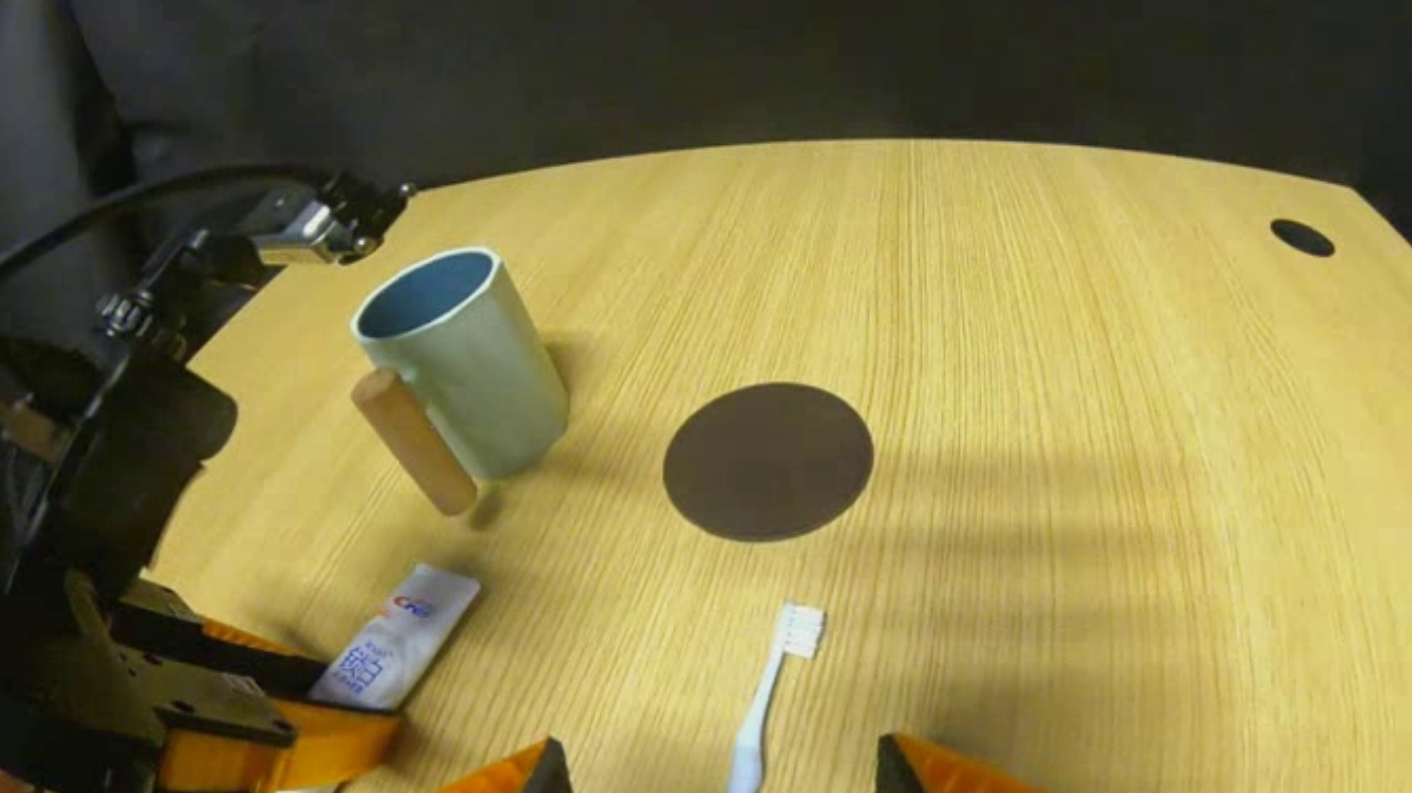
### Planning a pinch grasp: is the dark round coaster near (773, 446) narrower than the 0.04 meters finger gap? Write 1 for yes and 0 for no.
0

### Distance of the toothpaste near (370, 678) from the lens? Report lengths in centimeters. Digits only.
22.0

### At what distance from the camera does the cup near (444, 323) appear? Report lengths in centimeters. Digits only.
23.8

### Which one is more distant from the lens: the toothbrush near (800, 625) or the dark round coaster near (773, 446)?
dark round coaster

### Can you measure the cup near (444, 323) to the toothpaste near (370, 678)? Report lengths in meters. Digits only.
0.155

